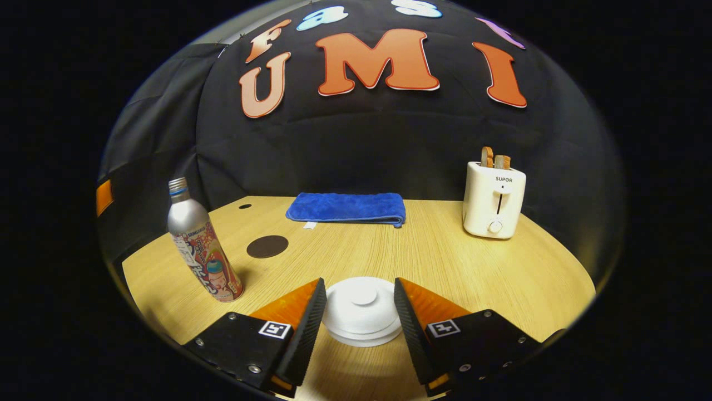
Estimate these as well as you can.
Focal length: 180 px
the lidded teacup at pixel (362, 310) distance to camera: 11.6 cm
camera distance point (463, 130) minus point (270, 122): -14.8 cm
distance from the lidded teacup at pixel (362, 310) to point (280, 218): 44.8 cm
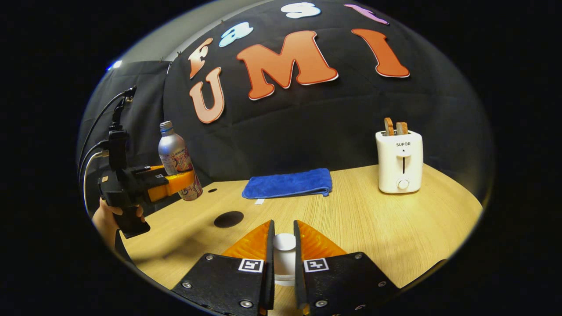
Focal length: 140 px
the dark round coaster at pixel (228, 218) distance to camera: 36.0 cm
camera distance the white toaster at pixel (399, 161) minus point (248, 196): -25.6 cm
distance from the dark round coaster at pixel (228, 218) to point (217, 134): 52.1 cm
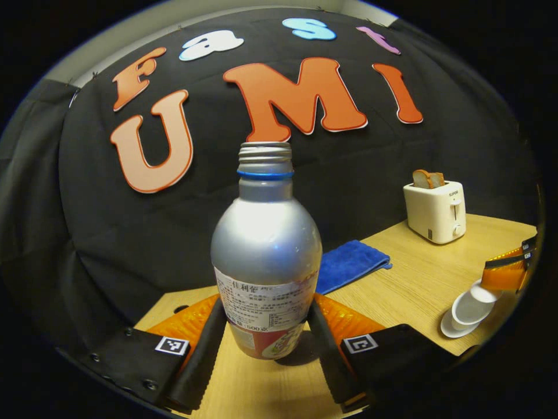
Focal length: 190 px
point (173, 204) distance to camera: 46.3 cm
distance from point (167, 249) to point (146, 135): 41.2 cm
